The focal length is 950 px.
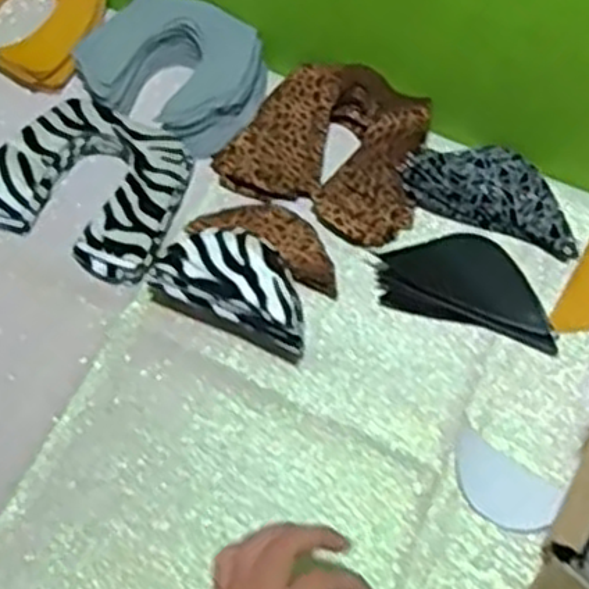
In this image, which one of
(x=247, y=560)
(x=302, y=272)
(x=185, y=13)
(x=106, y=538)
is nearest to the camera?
(x=247, y=560)

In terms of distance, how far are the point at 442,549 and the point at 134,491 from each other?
8.30 inches

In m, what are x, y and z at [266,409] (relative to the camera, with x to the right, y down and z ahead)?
(-0.020, 0.081, 0.688)

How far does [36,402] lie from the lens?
0.688 meters

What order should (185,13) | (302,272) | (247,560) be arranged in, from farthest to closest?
(185,13) > (302,272) > (247,560)

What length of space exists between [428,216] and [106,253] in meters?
0.266

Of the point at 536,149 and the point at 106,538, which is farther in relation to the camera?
the point at 536,149

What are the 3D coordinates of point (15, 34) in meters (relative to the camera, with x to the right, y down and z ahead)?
(-0.256, -0.239, 0.854)

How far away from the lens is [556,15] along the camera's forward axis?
690 millimetres

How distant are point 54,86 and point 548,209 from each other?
0.431 meters

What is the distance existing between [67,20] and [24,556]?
467 mm

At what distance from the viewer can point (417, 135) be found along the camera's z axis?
30.16 inches

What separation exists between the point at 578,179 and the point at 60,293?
0.433 m

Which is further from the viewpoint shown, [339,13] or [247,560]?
[339,13]

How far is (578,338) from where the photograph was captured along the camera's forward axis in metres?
0.720

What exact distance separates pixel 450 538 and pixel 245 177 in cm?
32.0

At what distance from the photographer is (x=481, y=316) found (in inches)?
28.71

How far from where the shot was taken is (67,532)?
25.40 inches

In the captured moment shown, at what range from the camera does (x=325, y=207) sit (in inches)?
29.63

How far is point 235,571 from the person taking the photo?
566mm

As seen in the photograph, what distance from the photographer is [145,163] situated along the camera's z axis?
75.4 cm

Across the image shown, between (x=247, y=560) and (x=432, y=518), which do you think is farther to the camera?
(x=432, y=518)

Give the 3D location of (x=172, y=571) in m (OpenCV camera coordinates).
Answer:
(-0.079, 0.179, 0.636)
